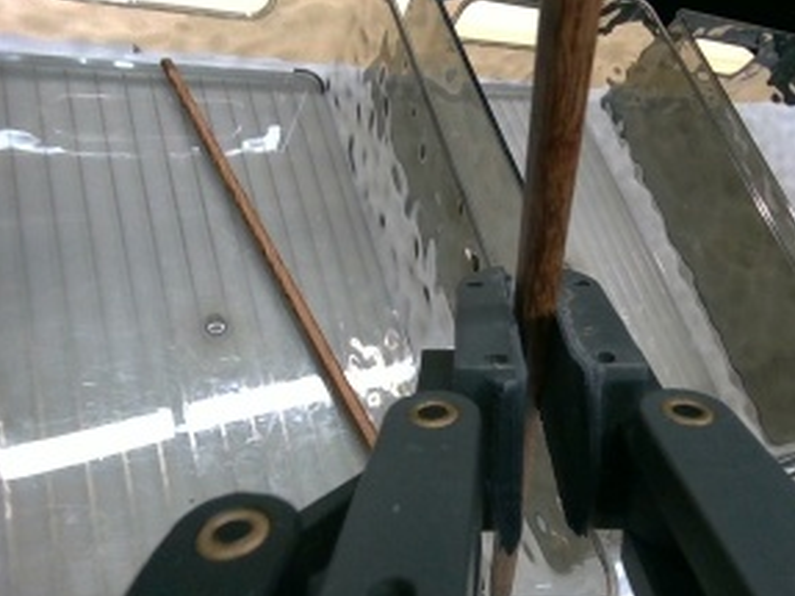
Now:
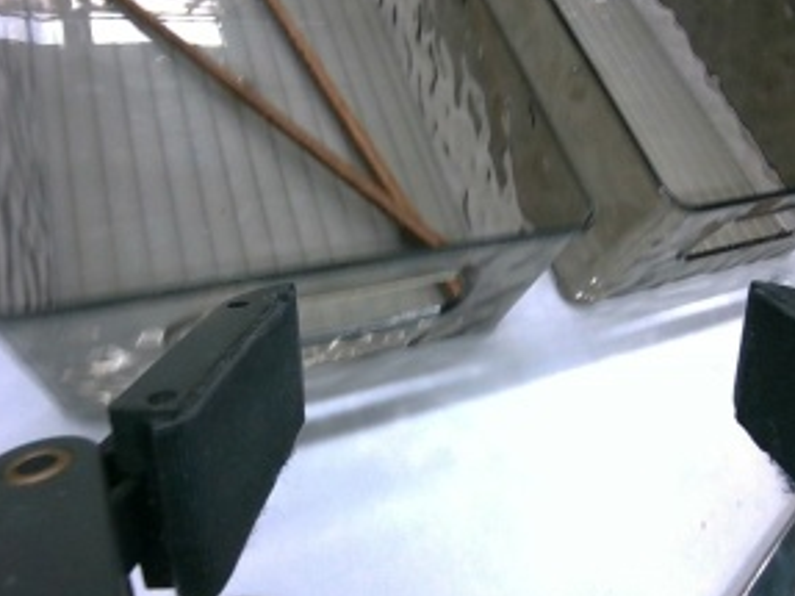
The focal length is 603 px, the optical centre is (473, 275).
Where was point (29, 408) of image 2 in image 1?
out of view
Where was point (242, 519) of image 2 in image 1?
on the gripper
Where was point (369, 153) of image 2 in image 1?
[356, 414]
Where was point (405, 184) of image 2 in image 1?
hidden
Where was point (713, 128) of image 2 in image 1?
[682, 322]
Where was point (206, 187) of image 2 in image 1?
[172, 477]
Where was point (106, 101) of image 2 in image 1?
[50, 367]
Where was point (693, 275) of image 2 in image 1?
hidden
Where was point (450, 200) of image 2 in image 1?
hidden
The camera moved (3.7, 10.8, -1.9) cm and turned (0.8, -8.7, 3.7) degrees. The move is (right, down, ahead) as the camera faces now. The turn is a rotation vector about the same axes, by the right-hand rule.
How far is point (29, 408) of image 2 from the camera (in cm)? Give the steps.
Match in image 1: out of view, so can't triangulate
Depth by eye ≈ 17.5 cm
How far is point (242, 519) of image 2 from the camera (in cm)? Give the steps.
Match in image 1: it moves with the camera, so can't triangulate
Depth by eye ≈ 7.6 cm
